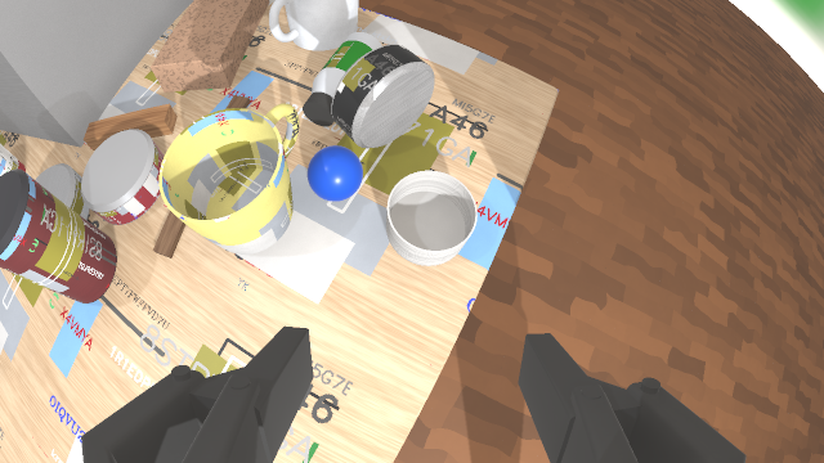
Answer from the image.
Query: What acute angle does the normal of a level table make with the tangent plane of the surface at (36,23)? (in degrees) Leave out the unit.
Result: 0
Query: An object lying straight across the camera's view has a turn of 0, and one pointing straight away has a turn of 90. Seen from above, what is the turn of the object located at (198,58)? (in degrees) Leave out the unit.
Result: 89
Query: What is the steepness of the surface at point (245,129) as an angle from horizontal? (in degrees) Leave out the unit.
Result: 87
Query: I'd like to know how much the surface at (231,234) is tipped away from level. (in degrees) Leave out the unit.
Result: 86
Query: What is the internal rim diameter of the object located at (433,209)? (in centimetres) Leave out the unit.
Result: 6.2
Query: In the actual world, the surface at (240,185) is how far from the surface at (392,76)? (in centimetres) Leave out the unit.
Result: 14.9
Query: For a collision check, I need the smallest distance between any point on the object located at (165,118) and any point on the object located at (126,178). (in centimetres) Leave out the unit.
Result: 1.1
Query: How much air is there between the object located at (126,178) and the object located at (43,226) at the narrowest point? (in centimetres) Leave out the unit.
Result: 1.0
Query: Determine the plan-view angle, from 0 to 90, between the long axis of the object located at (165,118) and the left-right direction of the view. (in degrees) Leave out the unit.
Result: 7
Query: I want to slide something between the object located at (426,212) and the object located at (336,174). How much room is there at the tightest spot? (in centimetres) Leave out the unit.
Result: 2.6
